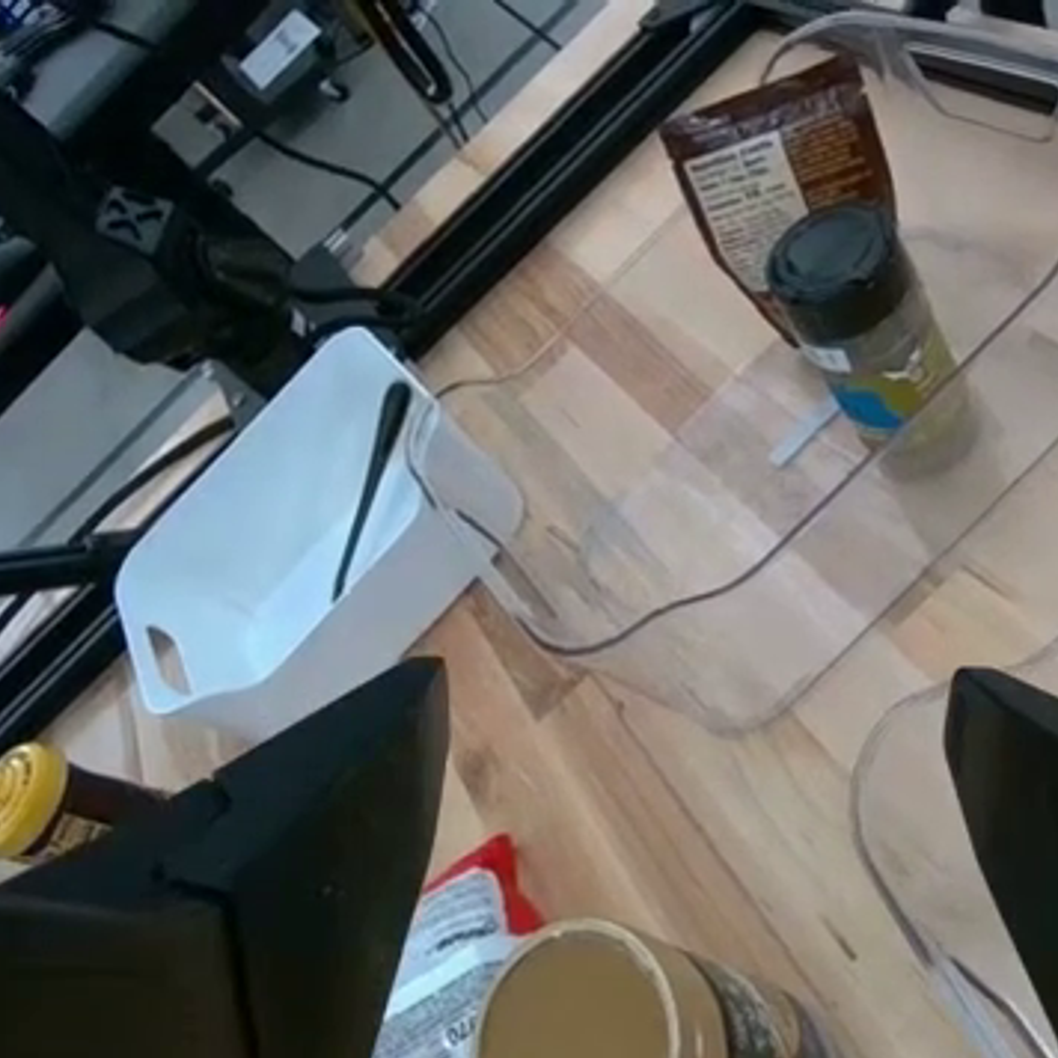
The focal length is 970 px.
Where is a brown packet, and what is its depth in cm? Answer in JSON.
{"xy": [774, 150], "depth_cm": 36.3}
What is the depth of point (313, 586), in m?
0.552
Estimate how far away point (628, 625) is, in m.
0.426
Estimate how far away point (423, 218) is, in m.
0.717
